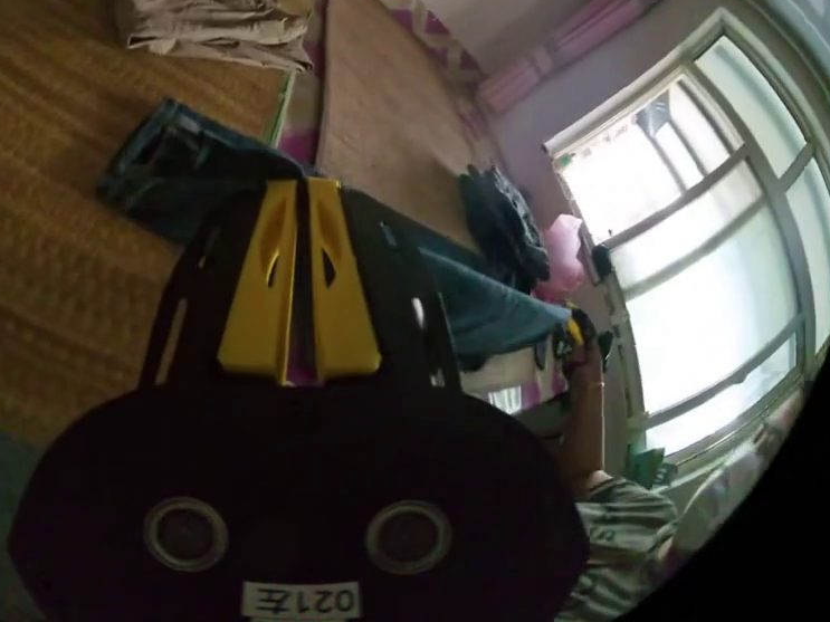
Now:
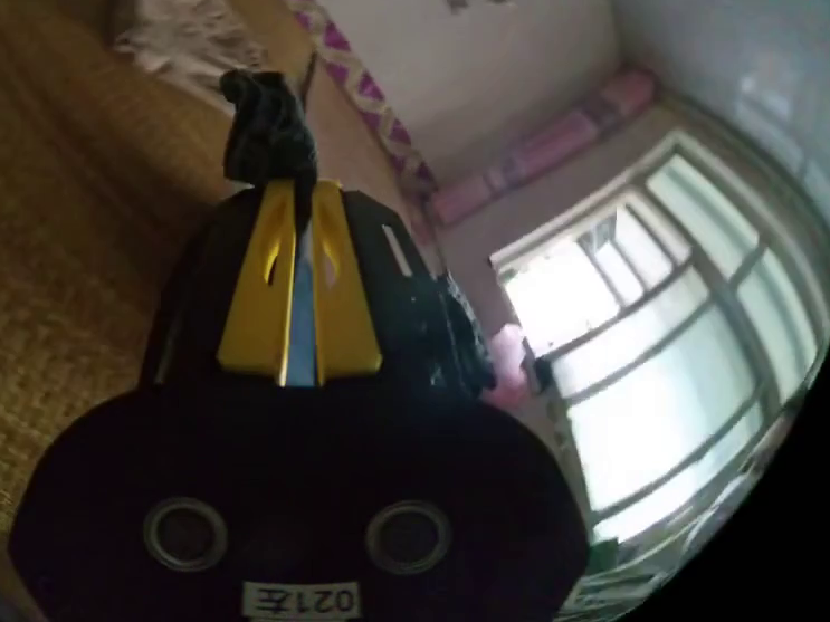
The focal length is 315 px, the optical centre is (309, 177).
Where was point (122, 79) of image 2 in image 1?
[142, 71]
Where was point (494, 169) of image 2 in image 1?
[539, 50]
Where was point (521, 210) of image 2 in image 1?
[570, 92]
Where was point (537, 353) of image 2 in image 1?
[596, 241]
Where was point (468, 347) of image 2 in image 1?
[519, 241]
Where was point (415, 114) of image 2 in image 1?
[447, 3]
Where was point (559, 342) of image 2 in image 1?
[618, 229]
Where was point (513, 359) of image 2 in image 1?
[568, 249]
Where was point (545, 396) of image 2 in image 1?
[603, 287]
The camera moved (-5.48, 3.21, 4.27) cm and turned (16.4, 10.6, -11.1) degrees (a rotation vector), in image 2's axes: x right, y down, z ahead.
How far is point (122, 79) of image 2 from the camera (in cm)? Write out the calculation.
Match in image 1: (142, 71)
Lens distortion: too large to triangulate
Depth by eye ~ 34.0 cm
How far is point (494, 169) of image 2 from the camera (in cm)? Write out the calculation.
Match in image 1: (539, 50)
Lens distortion: too large to triangulate
Depth by eye ~ 208.2 cm
